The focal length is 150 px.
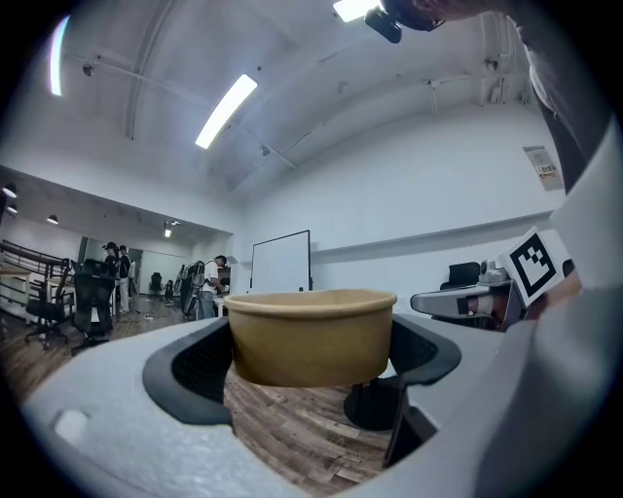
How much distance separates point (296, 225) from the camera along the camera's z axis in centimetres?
218.8

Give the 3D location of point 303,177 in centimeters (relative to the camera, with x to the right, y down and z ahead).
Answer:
(-14.4, -115.5, 230.9)

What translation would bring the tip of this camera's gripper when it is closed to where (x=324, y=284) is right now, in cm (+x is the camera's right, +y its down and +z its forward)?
(15.9, 44.3, 177.4)

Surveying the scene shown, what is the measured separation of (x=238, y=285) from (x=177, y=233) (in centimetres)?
397.2

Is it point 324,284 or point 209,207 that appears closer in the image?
point 324,284

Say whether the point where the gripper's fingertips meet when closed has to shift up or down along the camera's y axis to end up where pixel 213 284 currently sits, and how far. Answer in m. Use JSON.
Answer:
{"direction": "down", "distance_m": 0.555}

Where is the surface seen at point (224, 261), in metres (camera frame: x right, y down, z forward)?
(-1.566, 0.259, 2.401)

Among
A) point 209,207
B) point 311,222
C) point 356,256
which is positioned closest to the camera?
point 356,256

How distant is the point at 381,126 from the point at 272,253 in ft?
8.05

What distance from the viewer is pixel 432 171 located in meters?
1.21

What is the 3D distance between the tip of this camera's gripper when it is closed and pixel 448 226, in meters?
1.61

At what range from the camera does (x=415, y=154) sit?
1.34 meters

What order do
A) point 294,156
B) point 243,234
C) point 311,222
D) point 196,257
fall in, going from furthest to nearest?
point 196,257 > point 243,234 > point 294,156 > point 311,222

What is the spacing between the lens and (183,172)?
2.10 m

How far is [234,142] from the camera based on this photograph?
192.9cm

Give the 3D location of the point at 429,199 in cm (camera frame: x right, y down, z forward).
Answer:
(118.2, -47.2, 120.7)

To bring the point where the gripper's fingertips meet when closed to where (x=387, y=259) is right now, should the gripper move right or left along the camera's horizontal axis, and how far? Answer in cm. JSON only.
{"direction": "right", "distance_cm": 81.8}

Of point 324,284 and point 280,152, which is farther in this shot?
point 280,152

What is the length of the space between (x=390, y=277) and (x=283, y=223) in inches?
68.67

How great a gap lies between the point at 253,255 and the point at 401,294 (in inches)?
87.33

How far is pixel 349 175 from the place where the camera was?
1.80 metres

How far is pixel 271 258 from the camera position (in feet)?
6.93

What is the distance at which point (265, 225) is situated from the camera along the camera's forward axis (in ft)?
8.68

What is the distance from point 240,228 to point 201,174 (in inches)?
56.51

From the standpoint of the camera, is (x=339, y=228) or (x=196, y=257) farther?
(x=196, y=257)

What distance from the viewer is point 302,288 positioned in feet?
5.52

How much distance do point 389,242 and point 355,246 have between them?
382mm
